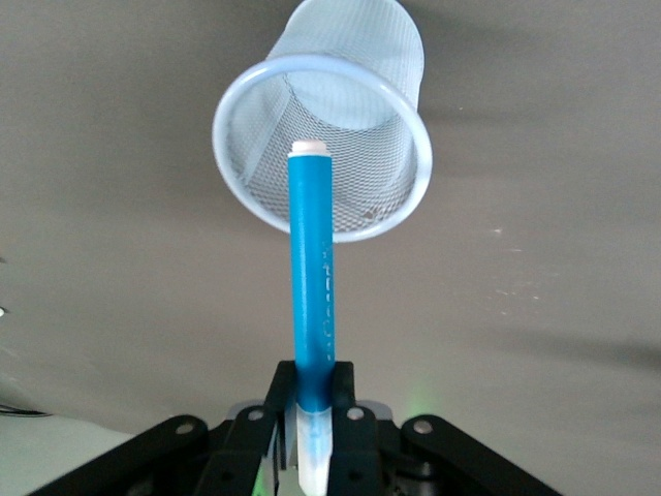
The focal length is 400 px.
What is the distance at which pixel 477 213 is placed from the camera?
11.43 inches

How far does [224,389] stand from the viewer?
2.043 feet

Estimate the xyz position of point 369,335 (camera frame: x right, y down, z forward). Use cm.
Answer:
(3.9, 9.3, 43.6)

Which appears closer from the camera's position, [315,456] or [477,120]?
[315,456]

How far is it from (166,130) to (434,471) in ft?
0.913

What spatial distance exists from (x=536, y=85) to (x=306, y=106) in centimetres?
13.1

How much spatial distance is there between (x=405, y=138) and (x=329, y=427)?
0.133 m

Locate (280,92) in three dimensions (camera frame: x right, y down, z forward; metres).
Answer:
(-0.029, -0.085, 0.217)

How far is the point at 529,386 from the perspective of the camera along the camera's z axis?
450mm

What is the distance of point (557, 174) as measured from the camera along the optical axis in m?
0.256

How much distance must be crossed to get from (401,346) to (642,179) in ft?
0.889

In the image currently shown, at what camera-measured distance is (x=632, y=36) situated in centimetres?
19.6

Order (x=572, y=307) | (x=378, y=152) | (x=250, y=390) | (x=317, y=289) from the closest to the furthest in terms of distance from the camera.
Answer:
1. (x=317, y=289)
2. (x=378, y=152)
3. (x=572, y=307)
4. (x=250, y=390)

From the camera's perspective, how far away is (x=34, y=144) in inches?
12.75

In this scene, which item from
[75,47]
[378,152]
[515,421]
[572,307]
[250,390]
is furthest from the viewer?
[250,390]

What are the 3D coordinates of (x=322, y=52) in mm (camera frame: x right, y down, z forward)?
(-4, -69, 138)

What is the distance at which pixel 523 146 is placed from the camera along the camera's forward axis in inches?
9.72

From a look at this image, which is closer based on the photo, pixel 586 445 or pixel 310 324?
pixel 310 324

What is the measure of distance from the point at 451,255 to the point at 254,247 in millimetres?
173

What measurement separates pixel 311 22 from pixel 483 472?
0.174 metres

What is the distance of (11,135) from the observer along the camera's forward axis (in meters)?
0.322

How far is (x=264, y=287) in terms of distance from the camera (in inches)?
16.03

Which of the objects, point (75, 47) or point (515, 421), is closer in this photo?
point (75, 47)
